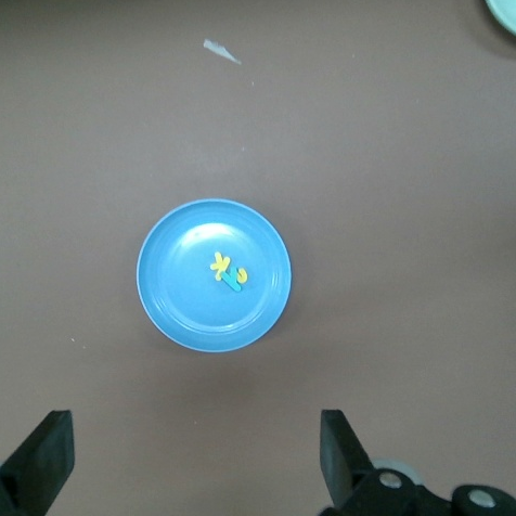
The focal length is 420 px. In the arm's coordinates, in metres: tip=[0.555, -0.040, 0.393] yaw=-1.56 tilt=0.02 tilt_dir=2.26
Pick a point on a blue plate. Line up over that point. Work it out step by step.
Blue plate: pixel (213, 266)
Where the gripper would land: (222, 277)
Offset right in the picture ≈ -0.013 m
Offset up in the picture ≈ 0.015 m
Picture right, in the arm's axes = (cos(yaw), sin(yaw)) = (cos(-1.56), sin(-1.56)) = (0.011, -1.000)
Picture up, in the arm's axes = (-sin(yaw), cos(yaw)) = (1.000, 0.011)
Move = offset right × picture right + offset up × picture up = -0.013 × (0.011, -1.000) + 0.015 × (1.000, 0.011) = (0.015, 0.013) m
Goal = tip + move = (0.555, -0.040) + (0.015, 0.013) = (0.570, -0.027) m
Length of the move = √(0.015² + 0.013²) = 0.01985 m
Already lined up (within 0.02 m)? 0.01985 < 0.02, so yes
